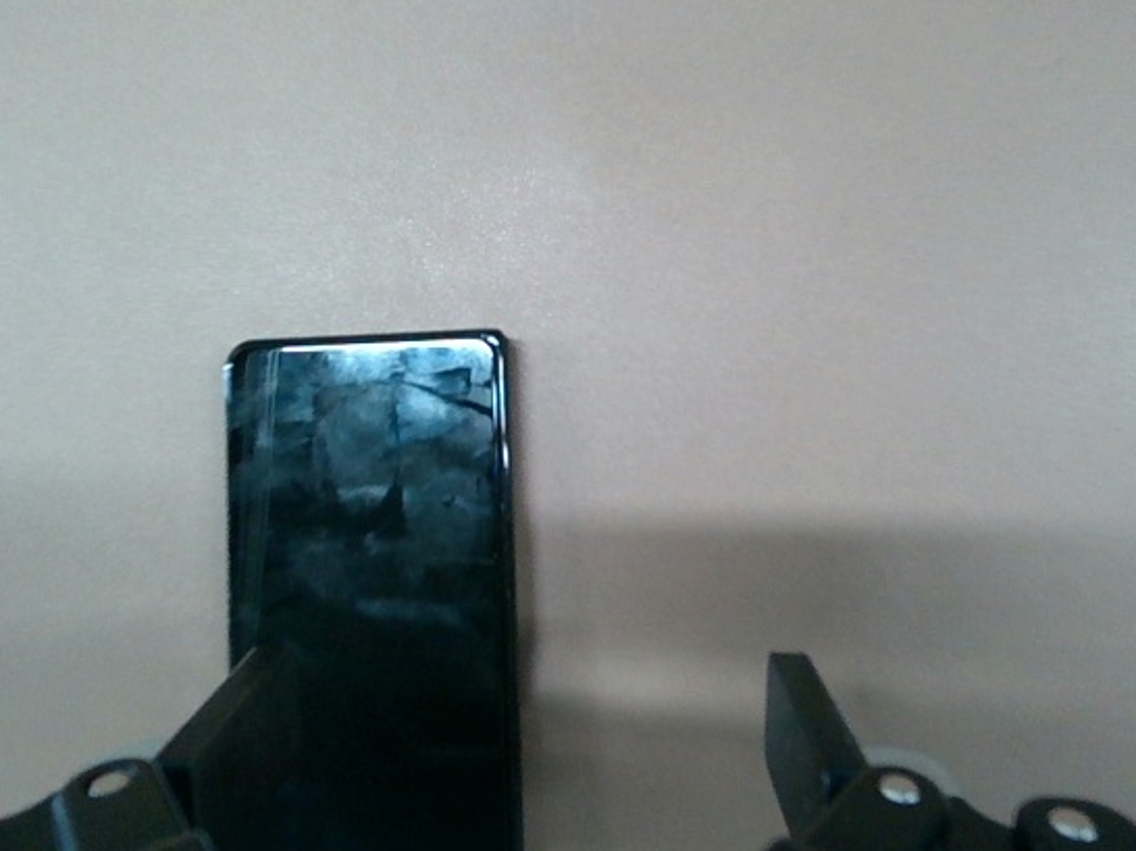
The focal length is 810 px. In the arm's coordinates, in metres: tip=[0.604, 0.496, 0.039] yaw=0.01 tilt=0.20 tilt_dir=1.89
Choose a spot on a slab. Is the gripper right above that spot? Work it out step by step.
Slab: pixel (371, 564)
Where the gripper would land: (559, 624)
Error right in the image ≈ -0.044 m
Error up in the image ≈ 0.017 m
Image right, in the arm's axes = (cos(yaw), sin(yaw)) = (cos(0.01), sin(0.01)) = (1.000, 0.010)
Image up, in the arm's axes = (-sin(yaw), cos(yaw)) = (-0.010, 1.000)
Move = error right × image right + error up × image up = -0.044 × (1.000, 0.010) + 0.017 × (-0.010, 1.000) = (-0.044, 0.017) m
Goal = tip + move = (0.604, 0.496) + (-0.044, 0.017) = (0.560, 0.513) m
Distance to move = √((-0.044)² + 0.017²) = 0.047 m
Lined up (within 0.02 m)? 0.047 ≥ 0.02, so no
